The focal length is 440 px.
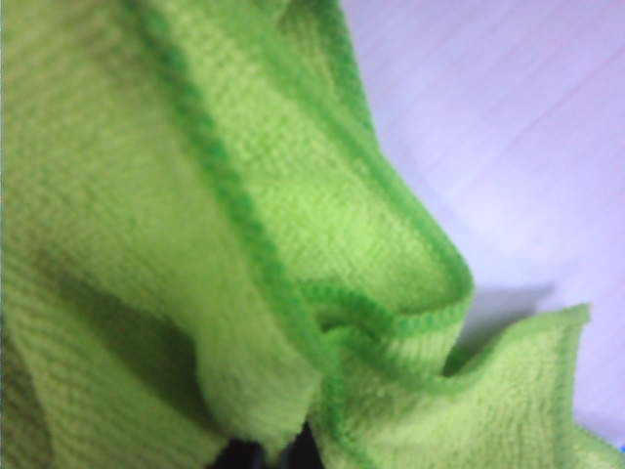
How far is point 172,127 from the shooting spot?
0.08 m

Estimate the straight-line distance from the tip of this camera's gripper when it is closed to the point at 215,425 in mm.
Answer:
15

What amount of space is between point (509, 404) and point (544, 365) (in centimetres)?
1.4

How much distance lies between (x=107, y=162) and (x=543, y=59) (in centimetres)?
9.7

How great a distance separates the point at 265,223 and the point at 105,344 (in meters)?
0.04

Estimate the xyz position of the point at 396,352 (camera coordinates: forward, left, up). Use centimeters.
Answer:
(10.0, -1.7, -2.6)

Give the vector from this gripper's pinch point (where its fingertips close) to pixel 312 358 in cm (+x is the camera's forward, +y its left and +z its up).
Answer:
(-1.2, -0.8, 1.5)

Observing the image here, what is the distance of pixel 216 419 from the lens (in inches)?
3.32

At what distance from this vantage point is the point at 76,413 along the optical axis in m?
0.08

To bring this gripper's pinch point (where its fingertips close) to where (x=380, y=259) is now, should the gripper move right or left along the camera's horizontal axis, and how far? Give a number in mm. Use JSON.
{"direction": "right", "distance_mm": 23}

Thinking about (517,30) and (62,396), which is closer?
(62,396)

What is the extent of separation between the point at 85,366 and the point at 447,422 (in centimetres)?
8.4

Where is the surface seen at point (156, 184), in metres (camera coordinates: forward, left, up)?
(0.080, 0.030, 0.009)

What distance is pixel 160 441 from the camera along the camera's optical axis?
0.08 metres

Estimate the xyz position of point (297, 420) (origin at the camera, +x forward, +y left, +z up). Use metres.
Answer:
(0.083, 0.004, -0.035)

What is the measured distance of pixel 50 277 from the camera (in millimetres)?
80

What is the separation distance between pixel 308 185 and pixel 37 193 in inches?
1.92

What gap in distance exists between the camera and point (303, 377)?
82mm

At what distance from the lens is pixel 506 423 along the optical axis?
0.12 meters

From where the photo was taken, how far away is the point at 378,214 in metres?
0.10

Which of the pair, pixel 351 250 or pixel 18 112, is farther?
pixel 351 250

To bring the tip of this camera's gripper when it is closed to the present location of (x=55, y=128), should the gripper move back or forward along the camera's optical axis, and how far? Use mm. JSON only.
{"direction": "back", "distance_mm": 20}

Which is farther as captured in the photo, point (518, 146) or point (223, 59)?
point (518, 146)

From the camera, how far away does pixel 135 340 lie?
0.280ft

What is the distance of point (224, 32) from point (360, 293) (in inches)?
2.30
